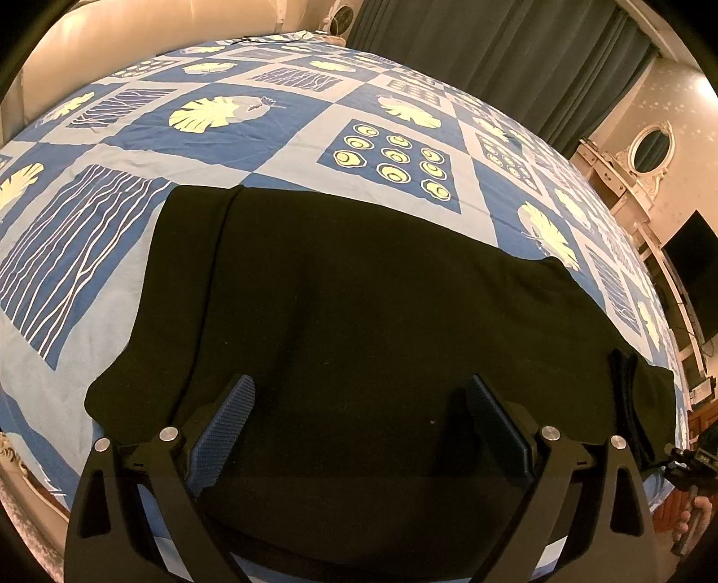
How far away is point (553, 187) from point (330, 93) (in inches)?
21.56

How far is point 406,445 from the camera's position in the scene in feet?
0.338

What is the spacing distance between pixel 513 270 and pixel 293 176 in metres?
0.189

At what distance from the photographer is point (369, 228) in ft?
0.469

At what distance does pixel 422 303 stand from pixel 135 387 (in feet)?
0.468

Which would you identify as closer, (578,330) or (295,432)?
(295,432)

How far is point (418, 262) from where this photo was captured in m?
0.147

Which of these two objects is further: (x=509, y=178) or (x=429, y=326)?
(x=509, y=178)

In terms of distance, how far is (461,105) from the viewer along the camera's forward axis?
0.693 metres

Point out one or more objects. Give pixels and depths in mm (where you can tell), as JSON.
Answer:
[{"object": "blue patterned bedspread", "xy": [269, 134], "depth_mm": 237}, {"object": "dark screen", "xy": [691, 260]}, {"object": "oval mirror", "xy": [650, 143]}]

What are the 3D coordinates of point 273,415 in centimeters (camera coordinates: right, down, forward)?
(-3.4, 4.6, 9.7)

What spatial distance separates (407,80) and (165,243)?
35.83 inches

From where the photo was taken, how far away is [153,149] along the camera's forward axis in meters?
0.179

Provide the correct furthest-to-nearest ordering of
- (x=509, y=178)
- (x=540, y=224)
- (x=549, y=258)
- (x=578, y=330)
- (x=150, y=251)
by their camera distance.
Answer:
(x=509, y=178) → (x=540, y=224) → (x=549, y=258) → (x=578, y=330) → (x=150, y=251)

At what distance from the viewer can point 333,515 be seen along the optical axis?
0.079m

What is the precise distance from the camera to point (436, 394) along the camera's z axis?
118mm

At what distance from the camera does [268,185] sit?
0.189 m

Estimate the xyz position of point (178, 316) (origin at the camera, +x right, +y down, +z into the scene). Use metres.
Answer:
(-0.079, 0.008, 0.102)
